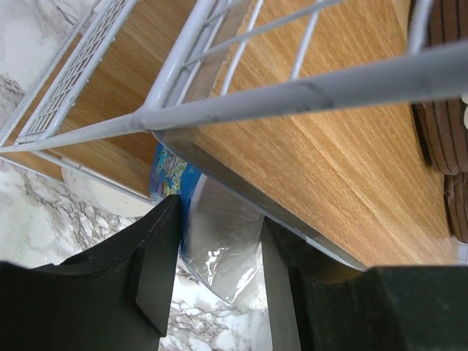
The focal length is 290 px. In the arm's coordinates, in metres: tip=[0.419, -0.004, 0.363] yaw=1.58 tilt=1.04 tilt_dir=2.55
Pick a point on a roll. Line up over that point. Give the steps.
Roll: pixel (216, 237)
Spot straight below the gripper: (138, 195)
Error right in the picture ≈ -0.018 m, ignoring height (the point only appears right of the landing spot because of the viewpoint)
Error up in the picture ≈ -0.005 m
Picture right, in the arm's axes = (cos(yaw), sin(yaw)) = (cos(1.58), sin(1.58)) = (-0.009, 1.000)
Picture up, in the arm's axes = (-sin(yaw), cos(yaw)) = (-1.000, -0.009)
Move = error right × picture right + error up × picture up = -0.018 × (-0.009, 1.000) + (-0.005) × (-1.000, -0.009) = (0.005, -0.018) m
New position = tip + move = (0.419, -0.004) + (0.005, -0.018) = (0.424, -0.022) m
Length of the move = √(0.005² + (-0.018)²) = 0.019 m
Already lined up (within 0.02 m)? 0.019 < 0.02, so yes
